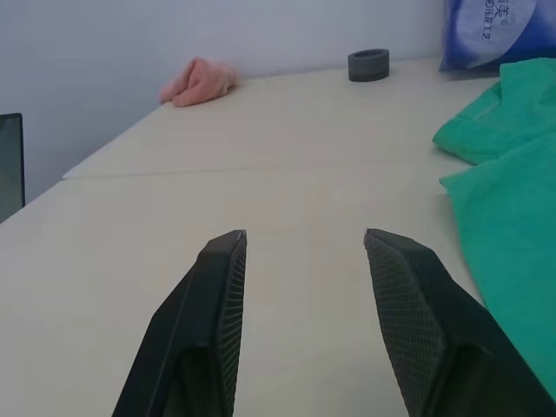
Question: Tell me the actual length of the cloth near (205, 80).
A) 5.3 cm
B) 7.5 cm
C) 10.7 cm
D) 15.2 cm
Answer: C

